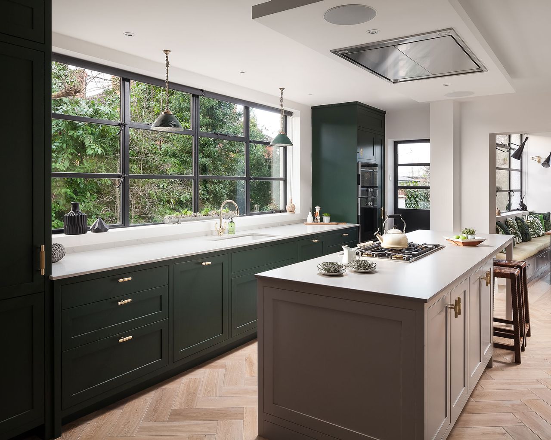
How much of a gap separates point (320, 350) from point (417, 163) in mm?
5345

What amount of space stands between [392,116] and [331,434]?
5.48 metres

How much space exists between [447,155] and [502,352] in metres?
2.86

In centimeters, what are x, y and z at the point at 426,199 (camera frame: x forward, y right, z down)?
(692, 238, -33)

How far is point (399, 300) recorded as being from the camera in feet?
6.44

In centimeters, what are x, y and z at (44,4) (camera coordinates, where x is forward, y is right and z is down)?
(232, -122, -114)

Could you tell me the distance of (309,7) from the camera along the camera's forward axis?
94.5 inches

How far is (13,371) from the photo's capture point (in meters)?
2.27

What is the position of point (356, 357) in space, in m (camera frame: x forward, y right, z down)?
(2.11, 0.39, 0.66)

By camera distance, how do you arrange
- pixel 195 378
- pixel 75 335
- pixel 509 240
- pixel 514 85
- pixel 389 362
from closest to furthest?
pixel 389 362 → pixel 75 335 → pixel 195 378 → pixel 509 240 → pixel 514 85

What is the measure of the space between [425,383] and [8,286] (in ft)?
6.80

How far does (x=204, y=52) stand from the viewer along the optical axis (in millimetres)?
3668

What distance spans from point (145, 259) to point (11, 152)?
3.50ft

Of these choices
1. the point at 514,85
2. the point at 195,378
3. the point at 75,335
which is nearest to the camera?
the point at 75,335

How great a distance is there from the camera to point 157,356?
306 cm

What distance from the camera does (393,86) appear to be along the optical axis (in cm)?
468

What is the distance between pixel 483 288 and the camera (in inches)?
119

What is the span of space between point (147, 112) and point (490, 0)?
9.55 feet

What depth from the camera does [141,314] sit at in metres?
2.94

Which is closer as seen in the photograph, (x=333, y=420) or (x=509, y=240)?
(x=333, y=420)

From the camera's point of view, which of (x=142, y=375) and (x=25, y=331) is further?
(x=142, y=375)

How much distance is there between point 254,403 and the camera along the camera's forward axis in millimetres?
2857

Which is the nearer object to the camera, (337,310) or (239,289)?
(337,310)
